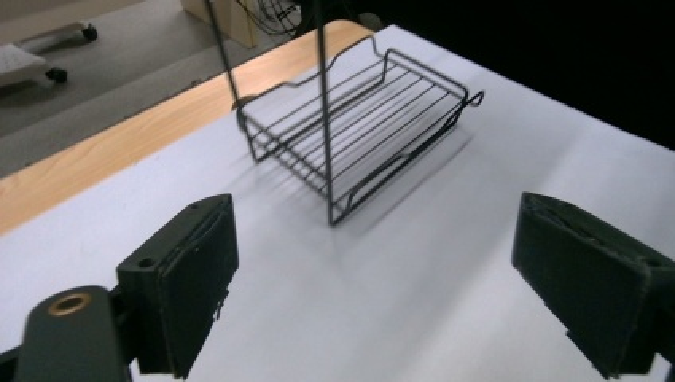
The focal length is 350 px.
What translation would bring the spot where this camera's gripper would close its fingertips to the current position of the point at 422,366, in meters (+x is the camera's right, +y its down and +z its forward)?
(0.047, 0.111, 0.118)

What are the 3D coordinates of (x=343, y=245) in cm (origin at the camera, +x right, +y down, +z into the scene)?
(0.4, 4.5, 28.8)

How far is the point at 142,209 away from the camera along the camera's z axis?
1.001ft

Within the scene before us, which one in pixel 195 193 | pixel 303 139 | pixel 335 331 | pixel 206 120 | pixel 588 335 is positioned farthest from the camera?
pixel 206 120

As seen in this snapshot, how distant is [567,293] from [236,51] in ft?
5.684

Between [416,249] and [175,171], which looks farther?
[175,171]

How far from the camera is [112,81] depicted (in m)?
1.432

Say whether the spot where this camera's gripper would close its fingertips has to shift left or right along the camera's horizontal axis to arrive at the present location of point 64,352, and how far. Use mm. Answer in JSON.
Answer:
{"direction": "left", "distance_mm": 50}

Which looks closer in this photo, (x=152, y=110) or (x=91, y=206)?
(x=91, y=206)

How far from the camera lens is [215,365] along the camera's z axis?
0.754ft

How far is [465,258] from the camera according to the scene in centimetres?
28.3

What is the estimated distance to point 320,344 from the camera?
9.43 inches

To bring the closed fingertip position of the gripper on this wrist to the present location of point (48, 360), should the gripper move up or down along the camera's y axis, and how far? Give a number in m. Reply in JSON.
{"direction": "down", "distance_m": 0.017}

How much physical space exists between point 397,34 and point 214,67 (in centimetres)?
123.0

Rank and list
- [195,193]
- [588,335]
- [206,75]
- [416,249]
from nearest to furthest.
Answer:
[588,335] < [416,249] < [195,193] < [206,75]

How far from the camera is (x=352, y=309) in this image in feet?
0.837

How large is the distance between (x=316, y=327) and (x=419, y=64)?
32.0 centimetres

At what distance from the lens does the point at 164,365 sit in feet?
0.215

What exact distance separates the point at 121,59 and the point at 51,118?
410 mm

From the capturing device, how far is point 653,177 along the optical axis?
33.8 centimetres

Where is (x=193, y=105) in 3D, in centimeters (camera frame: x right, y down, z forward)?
(-17.6, -10.4, 41.9)

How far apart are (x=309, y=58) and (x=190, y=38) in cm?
145.1

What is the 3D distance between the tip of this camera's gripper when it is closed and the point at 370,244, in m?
0.181

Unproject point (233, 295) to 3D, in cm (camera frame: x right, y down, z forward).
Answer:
(-7.9, 7.8, 26.0)

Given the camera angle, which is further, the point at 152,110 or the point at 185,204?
the point at 152,110

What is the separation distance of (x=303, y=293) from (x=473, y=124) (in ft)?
0.864

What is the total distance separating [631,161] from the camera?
351 millimetres
